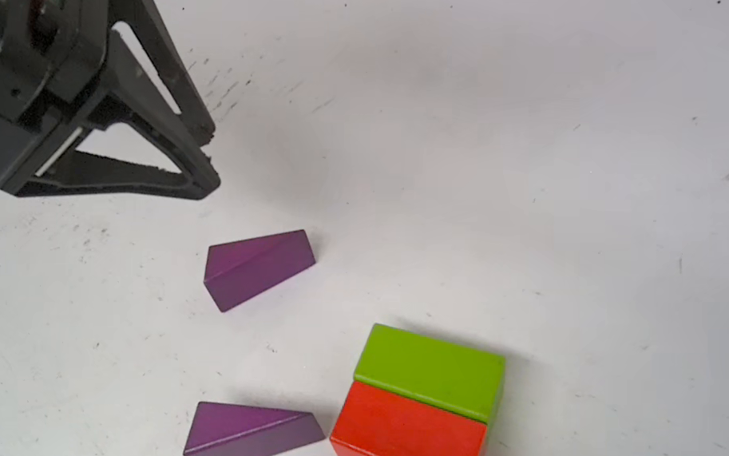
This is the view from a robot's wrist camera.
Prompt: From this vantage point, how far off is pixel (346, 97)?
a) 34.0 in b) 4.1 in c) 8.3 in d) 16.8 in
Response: d

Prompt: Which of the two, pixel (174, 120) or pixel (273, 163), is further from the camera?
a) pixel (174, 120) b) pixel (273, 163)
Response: b

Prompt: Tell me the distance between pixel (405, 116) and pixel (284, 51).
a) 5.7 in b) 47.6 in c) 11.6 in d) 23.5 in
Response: a

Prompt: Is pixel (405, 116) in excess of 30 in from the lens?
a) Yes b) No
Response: b

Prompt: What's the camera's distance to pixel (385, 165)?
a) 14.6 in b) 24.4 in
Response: a

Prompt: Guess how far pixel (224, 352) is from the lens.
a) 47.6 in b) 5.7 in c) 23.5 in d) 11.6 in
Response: d

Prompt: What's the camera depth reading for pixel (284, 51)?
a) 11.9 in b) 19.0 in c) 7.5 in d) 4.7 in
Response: b

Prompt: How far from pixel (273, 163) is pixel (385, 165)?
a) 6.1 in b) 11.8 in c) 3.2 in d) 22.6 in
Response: c

